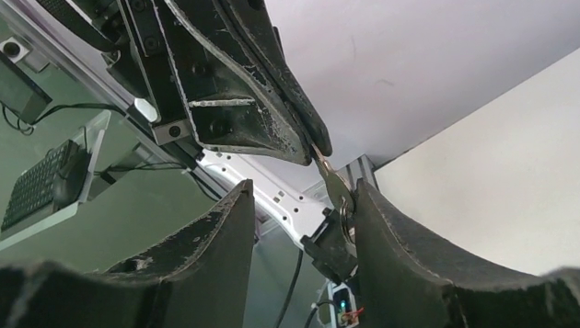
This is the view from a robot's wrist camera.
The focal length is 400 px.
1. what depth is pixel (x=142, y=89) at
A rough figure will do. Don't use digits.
thirty-two centimetres
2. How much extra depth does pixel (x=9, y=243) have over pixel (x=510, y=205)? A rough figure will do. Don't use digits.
twenty-nine centimetres
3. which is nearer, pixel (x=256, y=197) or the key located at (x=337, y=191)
the key located at (x=337, y=191)
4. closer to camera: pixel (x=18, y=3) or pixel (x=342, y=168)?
pixel (x=18, y=3)
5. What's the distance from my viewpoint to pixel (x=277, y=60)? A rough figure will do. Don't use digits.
sixteen centimetres
